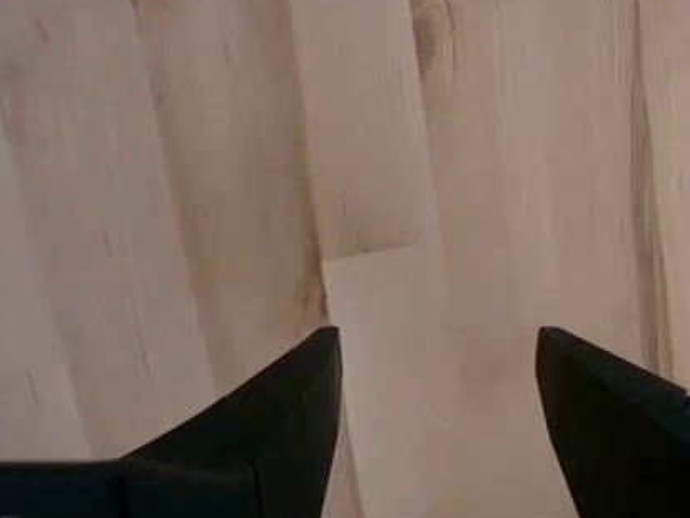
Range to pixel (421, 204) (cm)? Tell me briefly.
I'd say 20.3 cm.
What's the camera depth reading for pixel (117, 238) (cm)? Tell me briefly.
Looks like 19.3 cm.
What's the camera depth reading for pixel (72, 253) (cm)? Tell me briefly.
The depth is 19.2 cm.
